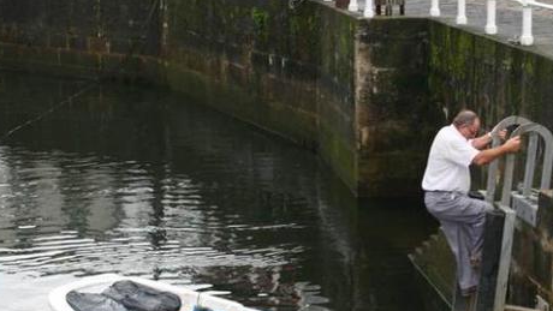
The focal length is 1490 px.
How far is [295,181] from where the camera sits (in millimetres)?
21998

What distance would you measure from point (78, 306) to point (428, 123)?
7.55 m

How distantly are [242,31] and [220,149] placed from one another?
2763 mm

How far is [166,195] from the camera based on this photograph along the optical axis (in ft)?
71.3

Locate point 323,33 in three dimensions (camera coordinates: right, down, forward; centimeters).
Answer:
(72, -187, 2266)

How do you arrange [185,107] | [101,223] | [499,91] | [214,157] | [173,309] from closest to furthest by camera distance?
[173,309] < [499,91] < [101,223] < [214,157] < [185,107]

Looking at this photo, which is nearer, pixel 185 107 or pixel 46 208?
pixel 46 208

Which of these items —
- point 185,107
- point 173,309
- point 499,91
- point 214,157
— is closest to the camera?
point 173,309

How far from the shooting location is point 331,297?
1609 centimetres

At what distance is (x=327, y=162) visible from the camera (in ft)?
73.9

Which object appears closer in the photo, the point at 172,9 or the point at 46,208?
the point at 46,208

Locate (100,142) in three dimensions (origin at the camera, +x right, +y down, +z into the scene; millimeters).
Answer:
(-3116, -233, 26409)

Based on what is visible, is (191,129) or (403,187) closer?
(403,187)

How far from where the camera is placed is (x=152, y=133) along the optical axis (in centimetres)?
2685

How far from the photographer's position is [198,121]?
2771 cm

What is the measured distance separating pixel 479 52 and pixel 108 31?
55.8 feet

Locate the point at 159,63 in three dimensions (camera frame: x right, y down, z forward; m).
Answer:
(-2.50, -1.98, 31.89)

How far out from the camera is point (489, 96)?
55.1 feet

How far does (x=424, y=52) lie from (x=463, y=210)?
7.47 metres

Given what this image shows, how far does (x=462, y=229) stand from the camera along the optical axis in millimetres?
12591

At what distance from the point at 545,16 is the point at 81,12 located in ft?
54.3

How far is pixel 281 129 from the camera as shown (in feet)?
83.0

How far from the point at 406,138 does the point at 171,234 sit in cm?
344
